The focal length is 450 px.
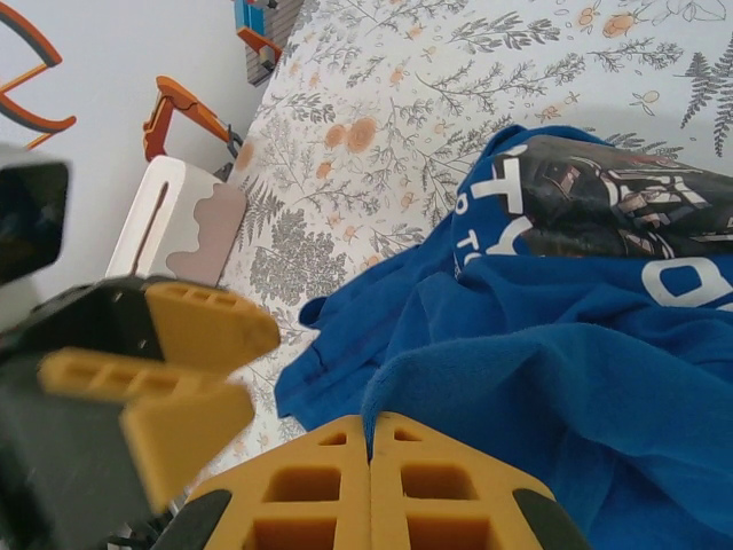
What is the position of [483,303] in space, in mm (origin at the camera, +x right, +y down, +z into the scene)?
(57, 14, 223)

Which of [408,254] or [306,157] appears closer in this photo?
[408,254]

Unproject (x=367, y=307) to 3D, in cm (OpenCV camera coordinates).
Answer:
(0.0, 2.6, 35.2)

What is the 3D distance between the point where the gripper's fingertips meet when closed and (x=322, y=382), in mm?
283

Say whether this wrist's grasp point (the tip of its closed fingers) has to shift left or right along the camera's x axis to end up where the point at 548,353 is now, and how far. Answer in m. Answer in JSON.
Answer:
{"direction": "right", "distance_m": 0.053}

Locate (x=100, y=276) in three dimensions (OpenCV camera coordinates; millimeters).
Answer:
(-374, 4, 627)

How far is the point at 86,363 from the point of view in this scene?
14.3 centimetres

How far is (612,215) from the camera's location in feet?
0.690

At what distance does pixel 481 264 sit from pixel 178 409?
0.516 feet

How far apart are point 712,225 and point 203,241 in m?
0.487

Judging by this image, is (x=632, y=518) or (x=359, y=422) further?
(x=632, y=518)

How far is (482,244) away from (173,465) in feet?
0.607

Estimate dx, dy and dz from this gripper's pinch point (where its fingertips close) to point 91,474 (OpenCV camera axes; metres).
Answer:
(-0.082, 0.025, 0.038)

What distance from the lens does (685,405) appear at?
5.77 inches

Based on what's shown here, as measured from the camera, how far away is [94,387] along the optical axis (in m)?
0.132

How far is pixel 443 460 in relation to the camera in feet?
0.236

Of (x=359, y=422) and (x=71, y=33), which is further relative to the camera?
(x=71, y=33)

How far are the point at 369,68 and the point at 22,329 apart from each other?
1.371ft

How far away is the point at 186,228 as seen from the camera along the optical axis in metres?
0.516

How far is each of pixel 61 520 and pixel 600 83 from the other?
0.368m

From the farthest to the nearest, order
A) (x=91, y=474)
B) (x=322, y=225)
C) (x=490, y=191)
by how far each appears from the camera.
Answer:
(x=322, y=225)
(x=490, y=191)
(x=91, y=474)

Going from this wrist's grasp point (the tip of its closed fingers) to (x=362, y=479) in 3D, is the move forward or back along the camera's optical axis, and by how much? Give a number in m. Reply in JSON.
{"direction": "back", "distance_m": 0.027}

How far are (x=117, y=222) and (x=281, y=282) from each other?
0.298 m

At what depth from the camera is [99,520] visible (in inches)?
5.32

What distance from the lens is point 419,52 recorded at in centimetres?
43.4

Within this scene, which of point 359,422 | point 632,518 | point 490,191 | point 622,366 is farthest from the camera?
point 490,191

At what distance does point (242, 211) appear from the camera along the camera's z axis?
56.5cm
